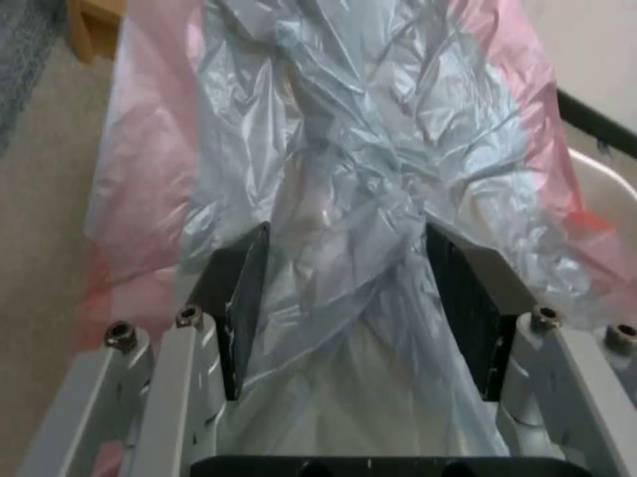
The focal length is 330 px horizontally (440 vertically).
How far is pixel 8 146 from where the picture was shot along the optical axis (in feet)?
1.143

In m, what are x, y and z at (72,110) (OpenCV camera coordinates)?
(-0.298, -0.118, 0.386)

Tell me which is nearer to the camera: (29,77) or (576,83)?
(29,77)

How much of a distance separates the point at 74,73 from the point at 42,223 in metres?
0.159

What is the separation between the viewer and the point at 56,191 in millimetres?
351

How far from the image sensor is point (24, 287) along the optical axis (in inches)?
12.27

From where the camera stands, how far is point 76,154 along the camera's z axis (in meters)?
0.371

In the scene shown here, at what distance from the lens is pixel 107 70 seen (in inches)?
16.49

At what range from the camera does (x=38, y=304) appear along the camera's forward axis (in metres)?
0.311

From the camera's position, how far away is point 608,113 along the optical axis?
922 millimetres

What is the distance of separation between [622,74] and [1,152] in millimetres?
1239

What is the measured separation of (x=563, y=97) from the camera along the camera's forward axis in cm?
88.1

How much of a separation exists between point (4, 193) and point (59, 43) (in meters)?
0.168

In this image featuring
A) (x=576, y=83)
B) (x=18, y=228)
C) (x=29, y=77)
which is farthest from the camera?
(x=576, y=83)

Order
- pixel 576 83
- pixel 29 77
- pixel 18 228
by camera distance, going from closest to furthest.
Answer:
1. pixel 18 228
2. pixel 29 77
3. pixel 576 83

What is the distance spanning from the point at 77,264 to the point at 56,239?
1.17 inches

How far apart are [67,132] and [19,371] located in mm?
204

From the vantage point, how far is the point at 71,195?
1.167 ft

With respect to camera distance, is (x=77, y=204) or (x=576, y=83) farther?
(x=576, y=83)

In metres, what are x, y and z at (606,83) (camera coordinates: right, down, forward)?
(0.753, -0.312, 0.847)

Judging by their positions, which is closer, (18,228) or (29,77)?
(18,228)

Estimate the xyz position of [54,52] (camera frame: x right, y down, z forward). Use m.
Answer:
(-0.332, -0.177, 0.401)
